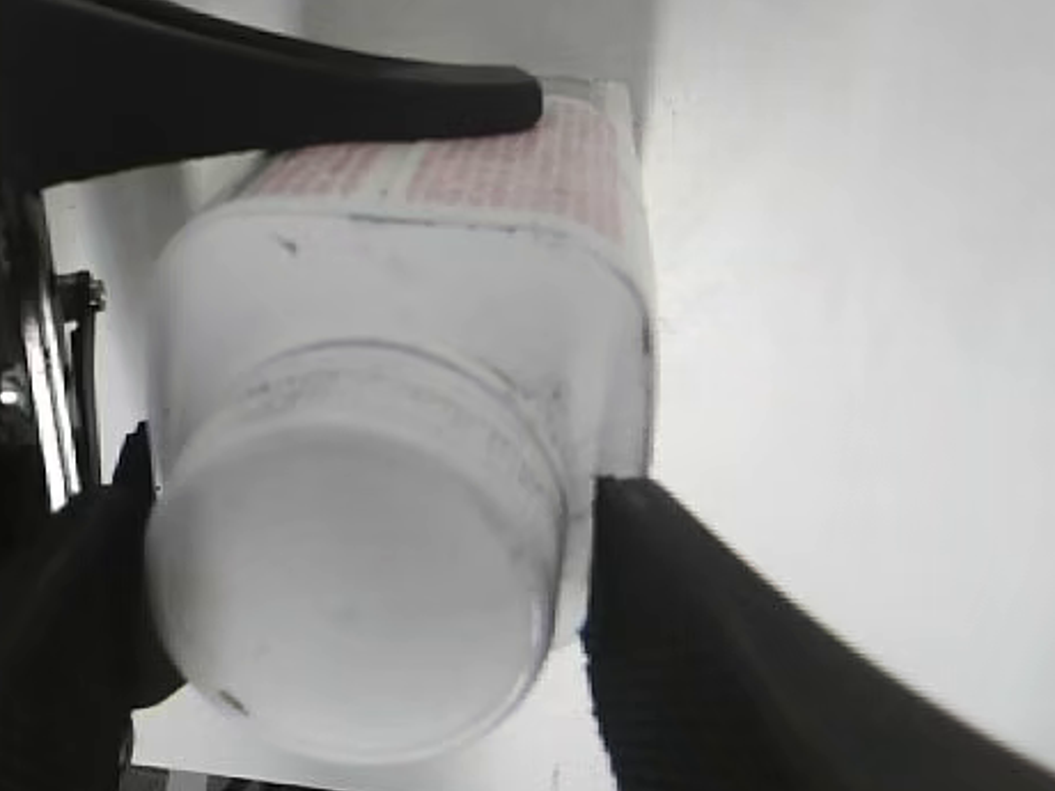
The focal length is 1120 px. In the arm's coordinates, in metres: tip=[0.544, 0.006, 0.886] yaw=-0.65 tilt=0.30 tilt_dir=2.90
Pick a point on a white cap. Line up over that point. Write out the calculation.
White cap: pixel (358, 613)
Going straight down, the gripper lands at: (364, 565)
Error right in the image ~ 0.005 m
Error up in the image ~ 0.015 m, after correcting for the viewing angle (in raw pixels, the point is below the landing spot)
Image right, in the arm's axes = (cos(yaw), sin(yaw)) = (cos(-0.65), sin(-0.65)) = (0.796, -0.605)
Image up, in the arm's axes = (-sin(yaw), cos(yaw)) = (0.605, 0.796)
Move = error right * image right + error up * image up = 0.005 * (0.796, -0.605) + 0.015 * (0.605, 0.796) = (0.013, 0.009) m
New position = tip + move = (0.544, 0.006) + (0.013, 0.009) = (0.557, 0.015) m
Distance to move = sqrt(0.013**2 + 0.009**2) = 0.016 m
Lined up already (within 0.02 m)? 0.016 < 0.02, so yes
